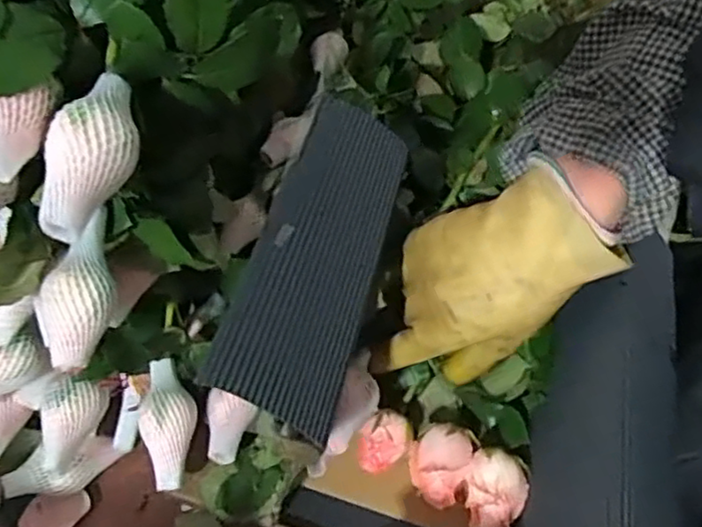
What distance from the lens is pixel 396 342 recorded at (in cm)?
41.3

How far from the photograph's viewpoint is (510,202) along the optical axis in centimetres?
36.2

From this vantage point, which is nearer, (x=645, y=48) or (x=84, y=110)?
(x=84, y=110)

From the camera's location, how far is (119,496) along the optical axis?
17.65 inches

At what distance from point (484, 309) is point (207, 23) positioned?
21.2 centimetres

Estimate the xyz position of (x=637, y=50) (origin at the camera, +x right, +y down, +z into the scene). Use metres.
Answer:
(0.157, -0.116, 0.351)

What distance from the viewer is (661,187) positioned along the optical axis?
1.084 ft

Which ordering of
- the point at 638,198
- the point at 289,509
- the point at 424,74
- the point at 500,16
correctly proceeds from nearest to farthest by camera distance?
the point at 638,198, the point at 289,509, the point at 424,74, the point at 500,16

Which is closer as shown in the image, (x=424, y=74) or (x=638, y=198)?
(x=638, y=198)

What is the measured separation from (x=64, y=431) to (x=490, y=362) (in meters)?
0.267

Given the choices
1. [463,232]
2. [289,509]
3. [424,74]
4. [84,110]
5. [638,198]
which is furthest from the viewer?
[424,74]

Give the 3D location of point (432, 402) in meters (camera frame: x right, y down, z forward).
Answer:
(0.061, 0.103, 0.476)

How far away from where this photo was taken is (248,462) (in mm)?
434

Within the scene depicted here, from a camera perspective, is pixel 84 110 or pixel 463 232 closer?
pixel 84 110

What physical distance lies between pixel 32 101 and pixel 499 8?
0.623 metres

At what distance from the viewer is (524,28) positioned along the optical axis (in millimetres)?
628

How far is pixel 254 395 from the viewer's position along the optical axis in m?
0.282

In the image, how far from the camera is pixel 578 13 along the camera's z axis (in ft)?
2.609

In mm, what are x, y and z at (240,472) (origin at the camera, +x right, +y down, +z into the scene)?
(-74, 141, 431)

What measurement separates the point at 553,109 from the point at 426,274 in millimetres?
118

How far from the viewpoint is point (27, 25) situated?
27.4 centimetres

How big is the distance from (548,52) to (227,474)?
48.7 cm

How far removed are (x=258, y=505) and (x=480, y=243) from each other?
0.742 ft
